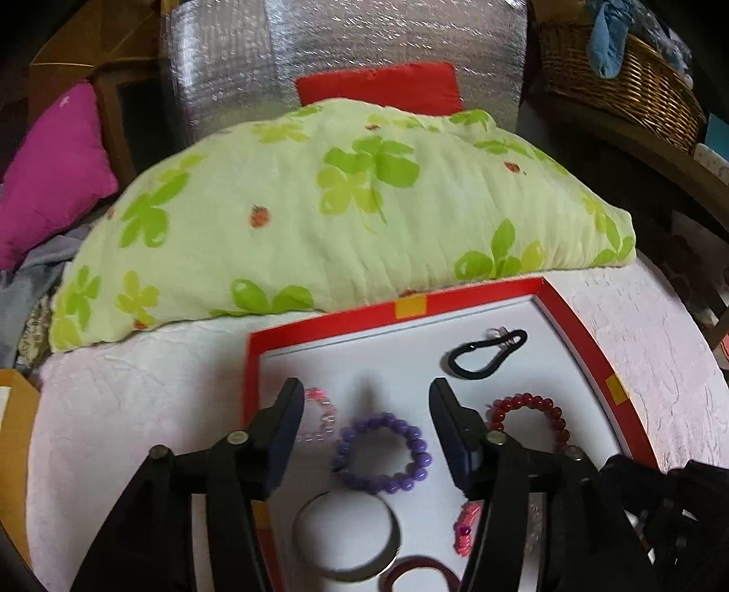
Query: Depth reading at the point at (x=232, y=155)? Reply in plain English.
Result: The distance between the lens and the point at (x=232, y=155) is 23.2 centimeters.
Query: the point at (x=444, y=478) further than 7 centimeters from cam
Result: yes
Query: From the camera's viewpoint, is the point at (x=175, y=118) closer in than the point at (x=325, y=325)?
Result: no
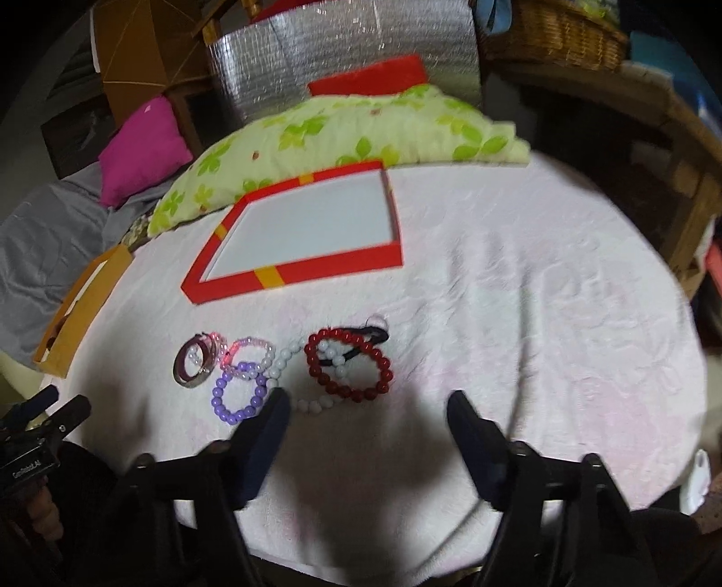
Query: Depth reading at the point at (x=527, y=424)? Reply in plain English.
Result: The distance between the lens and the point at (x=527, y=424) is 15.3 centimeters.
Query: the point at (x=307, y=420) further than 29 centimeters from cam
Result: no
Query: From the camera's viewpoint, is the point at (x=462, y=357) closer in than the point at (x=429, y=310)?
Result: yes
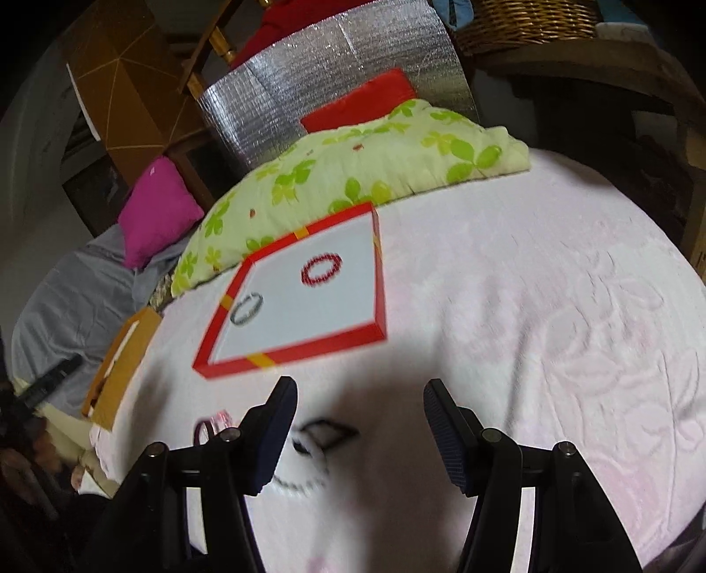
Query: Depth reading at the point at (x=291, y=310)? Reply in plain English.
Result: The distance between the lens and the point at (x=291, y=310) is 34.3 centimeters.
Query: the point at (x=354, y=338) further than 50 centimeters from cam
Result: no
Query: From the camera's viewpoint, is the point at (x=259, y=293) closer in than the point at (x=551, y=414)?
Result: no
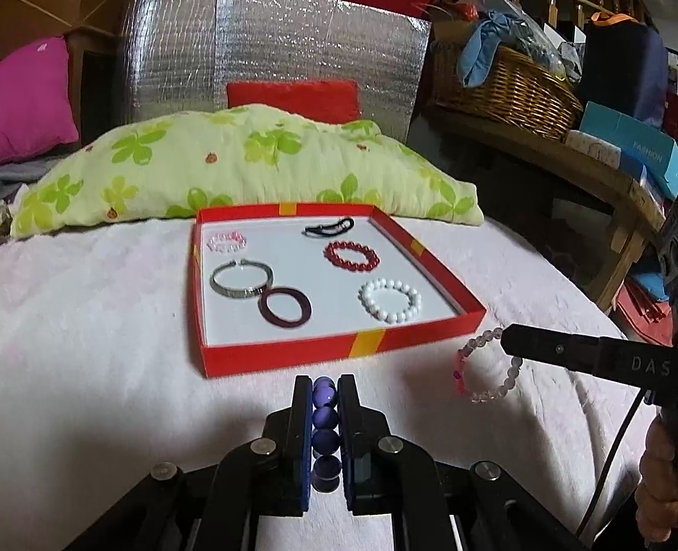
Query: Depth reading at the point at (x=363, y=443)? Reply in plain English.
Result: The distance between the lens and the point at (x=363, y=443) is 7.9 centimeters.
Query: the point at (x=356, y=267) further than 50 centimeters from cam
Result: no
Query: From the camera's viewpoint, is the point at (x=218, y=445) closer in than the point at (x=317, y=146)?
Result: yes
